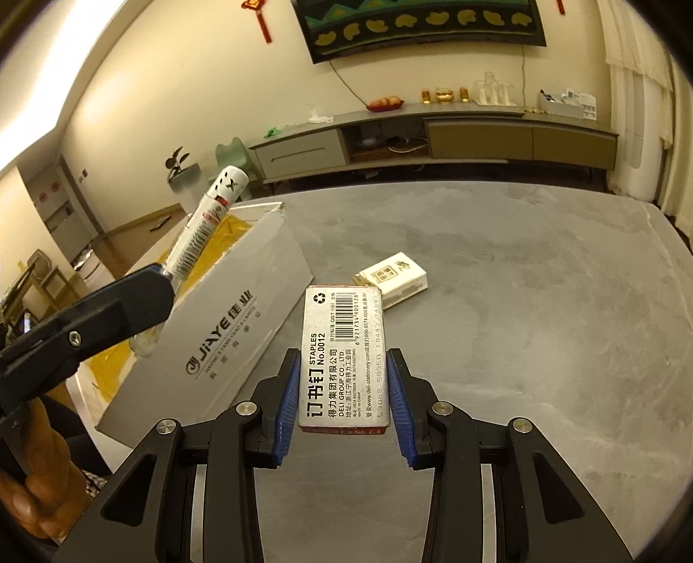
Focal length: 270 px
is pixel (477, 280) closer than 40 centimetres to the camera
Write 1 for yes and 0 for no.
1
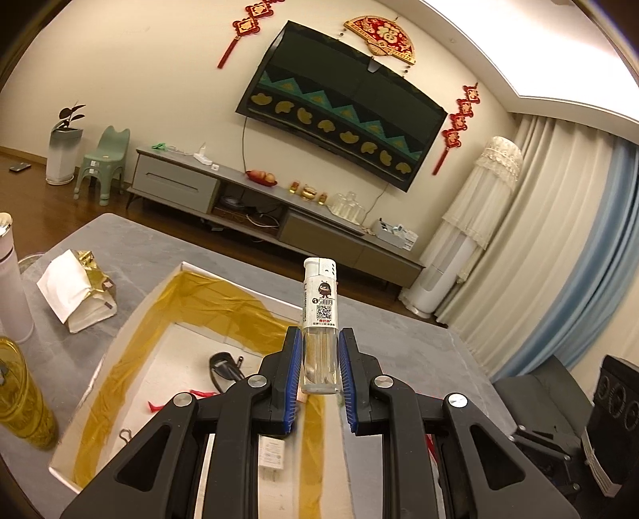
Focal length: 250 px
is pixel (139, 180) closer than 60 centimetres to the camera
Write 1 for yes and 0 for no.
0
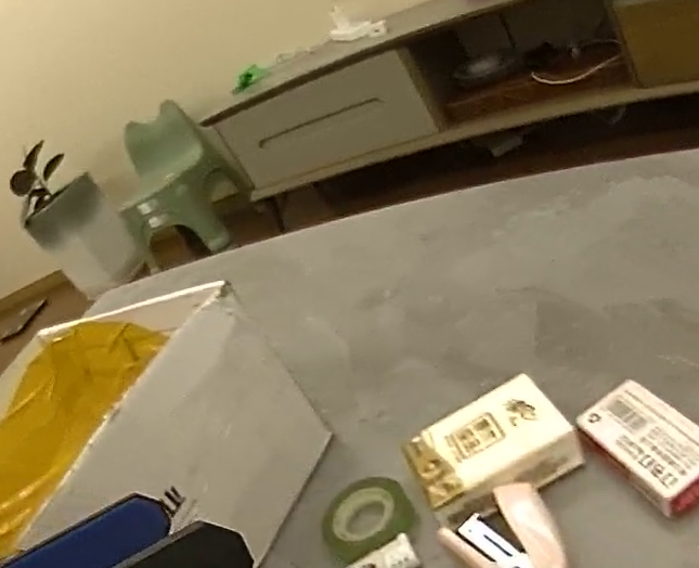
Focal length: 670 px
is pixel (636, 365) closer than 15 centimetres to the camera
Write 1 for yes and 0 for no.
0
